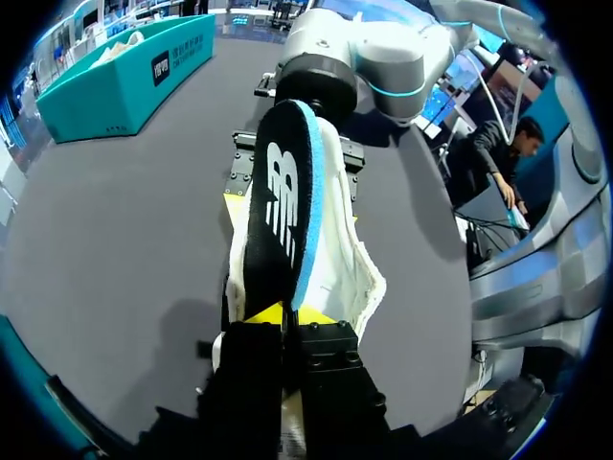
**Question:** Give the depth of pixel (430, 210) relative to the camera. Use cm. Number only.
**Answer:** 31.1

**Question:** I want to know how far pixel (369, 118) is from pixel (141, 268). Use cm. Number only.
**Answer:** 48.4

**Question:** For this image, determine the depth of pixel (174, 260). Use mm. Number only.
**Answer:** 176

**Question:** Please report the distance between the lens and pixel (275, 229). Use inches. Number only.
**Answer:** 4.3

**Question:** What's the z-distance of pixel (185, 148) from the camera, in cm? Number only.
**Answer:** 23.2

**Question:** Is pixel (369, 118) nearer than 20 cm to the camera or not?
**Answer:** No.

